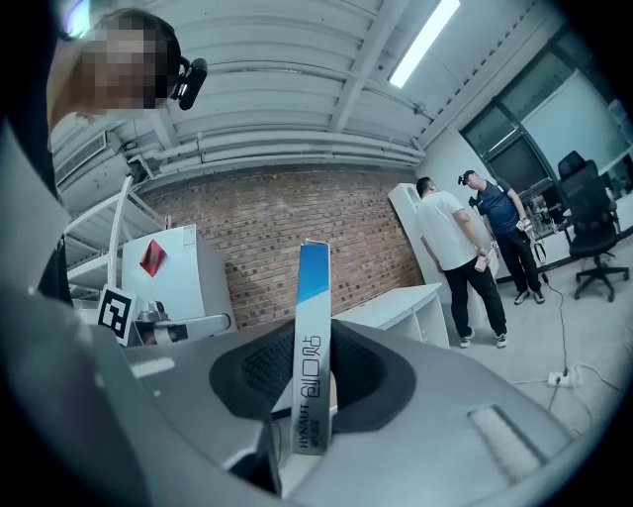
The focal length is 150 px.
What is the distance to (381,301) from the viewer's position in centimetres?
124.8

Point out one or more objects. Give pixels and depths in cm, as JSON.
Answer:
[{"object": "small box", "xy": [314, 328], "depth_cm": 9.2}]

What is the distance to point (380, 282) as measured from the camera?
60.90 inches

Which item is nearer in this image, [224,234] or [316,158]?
[224,234]

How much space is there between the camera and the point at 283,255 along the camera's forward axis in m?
1.370

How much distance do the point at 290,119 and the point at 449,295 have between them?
2.853m

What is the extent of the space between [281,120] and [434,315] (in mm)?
2609

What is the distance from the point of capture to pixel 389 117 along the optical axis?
1.694 metres

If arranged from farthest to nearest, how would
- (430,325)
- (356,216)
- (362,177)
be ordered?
(362,177) → (356,216) → (430,325)

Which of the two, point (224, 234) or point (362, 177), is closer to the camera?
point (224, 234)

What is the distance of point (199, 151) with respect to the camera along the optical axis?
3.685 feet

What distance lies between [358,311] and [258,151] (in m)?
1.873

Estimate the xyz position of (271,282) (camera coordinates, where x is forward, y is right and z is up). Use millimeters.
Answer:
(1266, -395, -309)

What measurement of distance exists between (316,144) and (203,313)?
1.950 metres

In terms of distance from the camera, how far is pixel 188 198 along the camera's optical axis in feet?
4.200

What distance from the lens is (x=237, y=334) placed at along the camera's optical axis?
0.233 ft

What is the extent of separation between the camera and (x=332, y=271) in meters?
1.446

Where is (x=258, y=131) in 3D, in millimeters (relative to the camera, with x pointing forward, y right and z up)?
(1504, -714, 1443)
